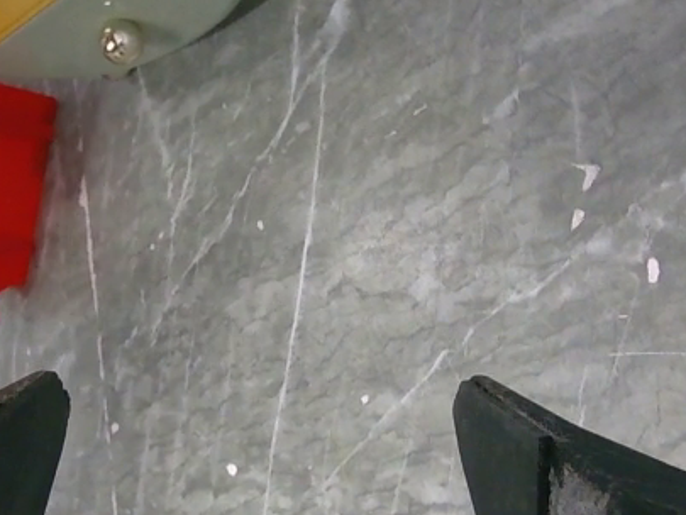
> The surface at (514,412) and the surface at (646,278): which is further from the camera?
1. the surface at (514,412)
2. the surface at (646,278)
2.
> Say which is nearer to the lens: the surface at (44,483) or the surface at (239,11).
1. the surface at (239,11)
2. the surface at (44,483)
2.
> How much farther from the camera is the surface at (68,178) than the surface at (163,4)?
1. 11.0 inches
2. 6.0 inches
2.
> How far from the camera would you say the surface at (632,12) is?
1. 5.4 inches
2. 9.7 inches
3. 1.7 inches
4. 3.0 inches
2.
